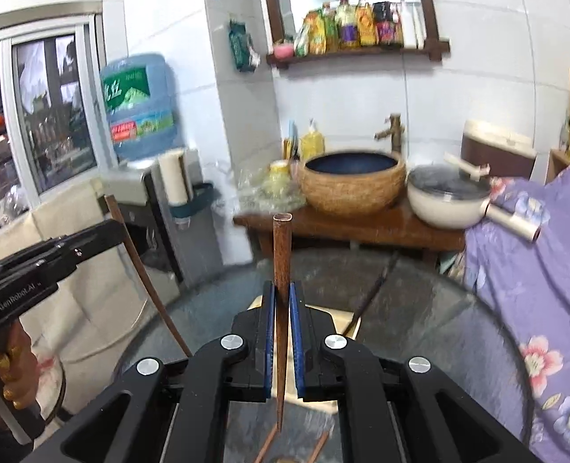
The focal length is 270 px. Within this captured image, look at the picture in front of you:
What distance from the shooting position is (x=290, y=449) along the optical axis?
11.68 inches

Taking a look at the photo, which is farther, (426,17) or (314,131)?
(314,131)

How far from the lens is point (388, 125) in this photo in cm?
102.3

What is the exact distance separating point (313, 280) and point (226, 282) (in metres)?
0.22

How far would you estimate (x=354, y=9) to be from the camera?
2.526 feet

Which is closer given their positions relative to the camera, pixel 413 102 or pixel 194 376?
pixel 194 376

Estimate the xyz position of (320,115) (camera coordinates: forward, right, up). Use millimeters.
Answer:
(1132, 158, 511)

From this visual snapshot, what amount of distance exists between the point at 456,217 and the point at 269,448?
0.70 metres

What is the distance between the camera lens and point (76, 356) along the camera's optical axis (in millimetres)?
846

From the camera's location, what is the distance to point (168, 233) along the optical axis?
0.93m

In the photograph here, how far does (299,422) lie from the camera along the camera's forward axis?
13.19 inches

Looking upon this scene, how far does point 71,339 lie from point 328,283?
43.06 inches

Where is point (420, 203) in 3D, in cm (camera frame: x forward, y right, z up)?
(72.3, 39.3, 7.8)

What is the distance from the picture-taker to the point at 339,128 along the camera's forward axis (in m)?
1.12

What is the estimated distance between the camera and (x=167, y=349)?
19.04 inches

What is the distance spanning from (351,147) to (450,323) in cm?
89.3

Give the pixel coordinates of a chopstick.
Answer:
[281,268]

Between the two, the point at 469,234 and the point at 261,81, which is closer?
the point at 469,234
